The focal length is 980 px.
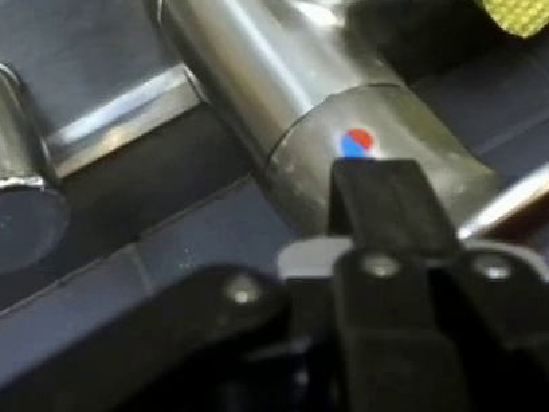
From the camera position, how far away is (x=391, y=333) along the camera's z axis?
10.8 centimetres

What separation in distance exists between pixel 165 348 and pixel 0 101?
23.7 cm

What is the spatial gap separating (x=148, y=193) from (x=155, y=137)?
1.35 inches

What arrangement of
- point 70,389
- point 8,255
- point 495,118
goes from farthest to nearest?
point 495,118 > point 8,255 > point 70,389

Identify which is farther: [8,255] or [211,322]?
[8,255]

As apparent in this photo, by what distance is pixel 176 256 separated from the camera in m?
0.437

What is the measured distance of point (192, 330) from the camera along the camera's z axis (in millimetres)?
112

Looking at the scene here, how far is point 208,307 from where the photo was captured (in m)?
0.116

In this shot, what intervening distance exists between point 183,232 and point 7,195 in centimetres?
15.4

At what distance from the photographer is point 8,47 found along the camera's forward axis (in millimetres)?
337

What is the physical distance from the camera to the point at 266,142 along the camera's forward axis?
11.23 inches

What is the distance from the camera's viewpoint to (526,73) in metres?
0.440

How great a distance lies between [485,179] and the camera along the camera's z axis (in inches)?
9.90

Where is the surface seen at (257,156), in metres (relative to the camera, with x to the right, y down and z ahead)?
(-0.005, -0.015, 0.290)

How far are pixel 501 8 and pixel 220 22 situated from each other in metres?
0.119

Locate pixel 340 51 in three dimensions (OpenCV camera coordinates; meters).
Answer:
(0.019, -0.045, 0.287)

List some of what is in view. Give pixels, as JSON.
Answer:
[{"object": "faucet handle", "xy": [541, 193]}]

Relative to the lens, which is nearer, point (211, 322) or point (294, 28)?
point (211, 322)
